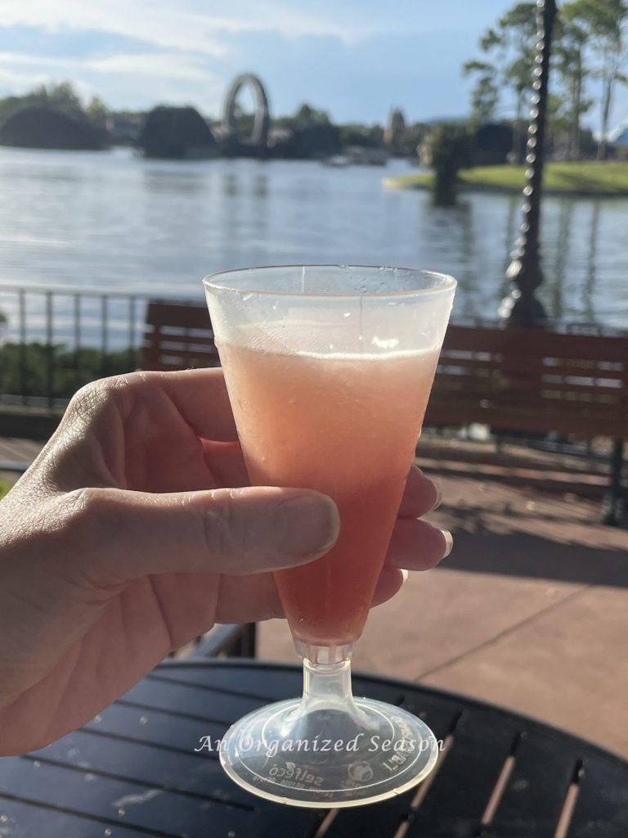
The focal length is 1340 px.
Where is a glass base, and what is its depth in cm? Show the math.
Location: (329, 752)
Endpoints: (220, 754), (437, 750)
Apparent size = √((437 − 220)² + (754 − 750)²) = 217 px
Real size ≈ 5.7 cm
Depth = focal length × real size ÷ apparent size = 1340 × 5.7 ÷ 217 = 35.2 cm
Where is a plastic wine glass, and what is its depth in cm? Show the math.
Location: (346, 449)
Endpoints: (329, 269), (329, 805)
Apparent size = 805 − 269 = 536 px
Real size ≈ 13.2 cm
Depth = focal length × real size ÷ apparent size = 1340 × 13.2 ÷ 536 = 33.0 cm
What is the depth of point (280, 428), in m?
0.32
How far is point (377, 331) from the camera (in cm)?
30.6
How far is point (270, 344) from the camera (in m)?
0.31
